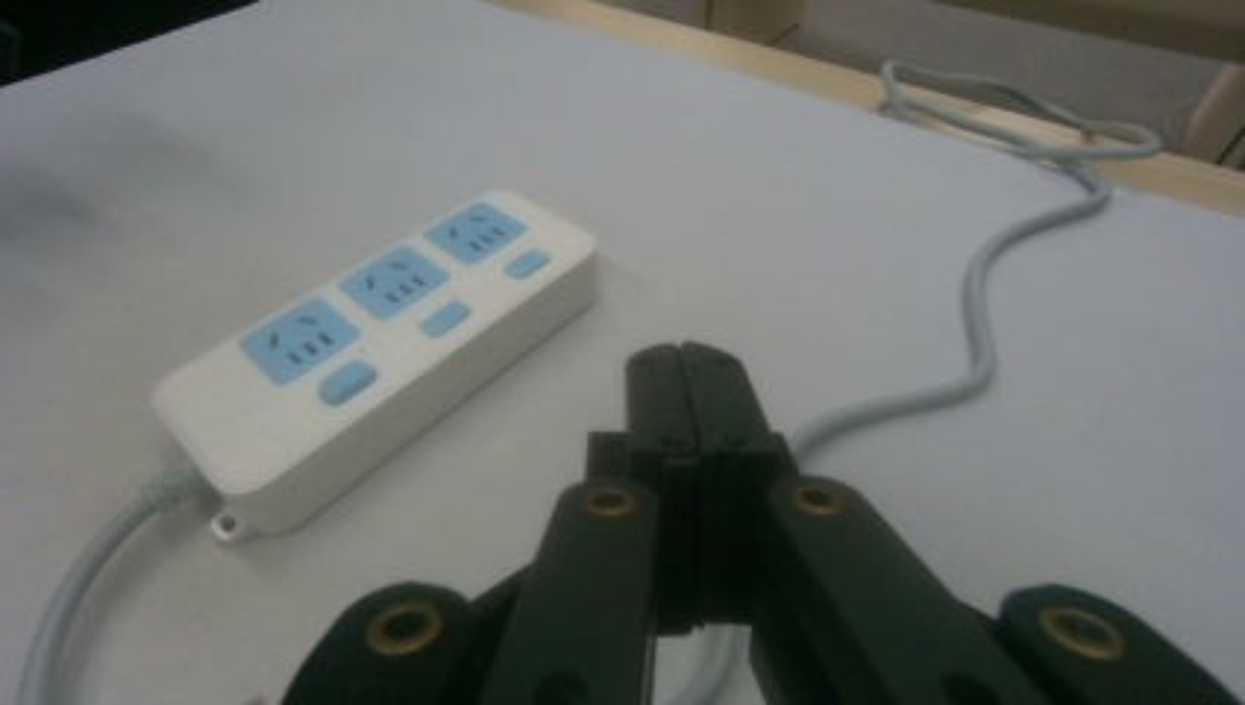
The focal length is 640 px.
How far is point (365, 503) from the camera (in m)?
0.22
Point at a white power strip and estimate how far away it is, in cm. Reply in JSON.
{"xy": [300, 403], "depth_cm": 21.4}
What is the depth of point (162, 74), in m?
0.46
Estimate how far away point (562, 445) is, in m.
0.24
